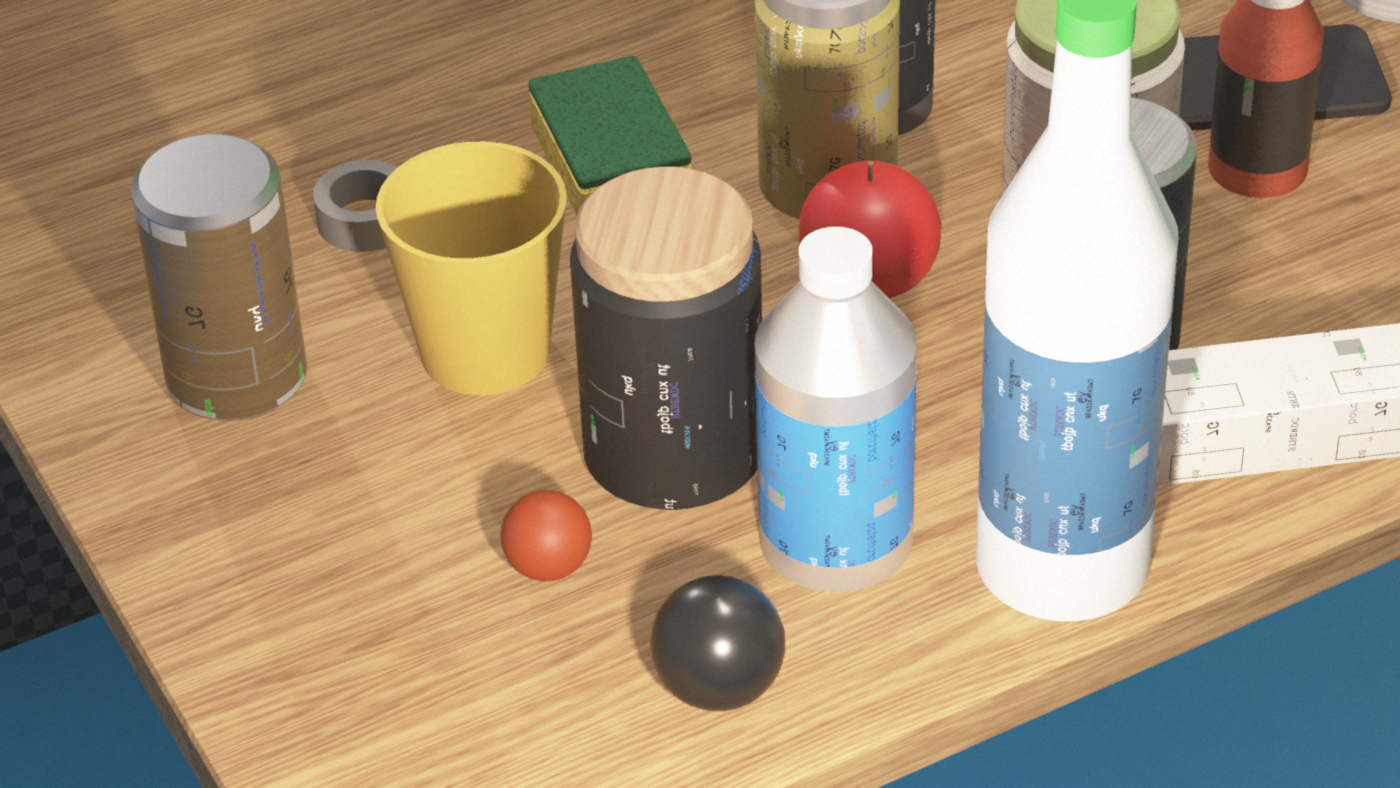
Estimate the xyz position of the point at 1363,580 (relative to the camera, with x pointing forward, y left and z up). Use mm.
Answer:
(2662, -512, -144)

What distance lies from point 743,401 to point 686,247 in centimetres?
8.6

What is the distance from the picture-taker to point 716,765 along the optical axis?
1426 millimetres

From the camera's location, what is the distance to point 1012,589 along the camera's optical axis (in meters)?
1.481

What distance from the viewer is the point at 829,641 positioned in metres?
1.476

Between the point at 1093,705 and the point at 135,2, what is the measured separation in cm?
104.8

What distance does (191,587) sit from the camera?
1.511m

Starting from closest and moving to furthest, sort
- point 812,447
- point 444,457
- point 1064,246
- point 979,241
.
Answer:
point 1064,246, point 812,447, point 444,457, point 979,241

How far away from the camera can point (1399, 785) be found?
2.509 metres

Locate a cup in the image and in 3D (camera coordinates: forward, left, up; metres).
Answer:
[481, 299], at (1.545, 0.098, 0.042)

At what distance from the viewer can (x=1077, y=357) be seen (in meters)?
1.378

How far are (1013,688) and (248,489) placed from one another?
359mm

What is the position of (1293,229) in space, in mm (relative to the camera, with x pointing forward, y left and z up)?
(1668, -287, 80)

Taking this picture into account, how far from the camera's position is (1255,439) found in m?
1.529

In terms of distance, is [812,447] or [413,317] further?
[413,317]

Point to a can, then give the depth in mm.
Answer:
(220,276), 1525 mm

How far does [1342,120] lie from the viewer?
5.672 ft

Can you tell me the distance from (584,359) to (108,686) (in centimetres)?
121.1

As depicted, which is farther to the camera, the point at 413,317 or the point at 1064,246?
the point at 413,317
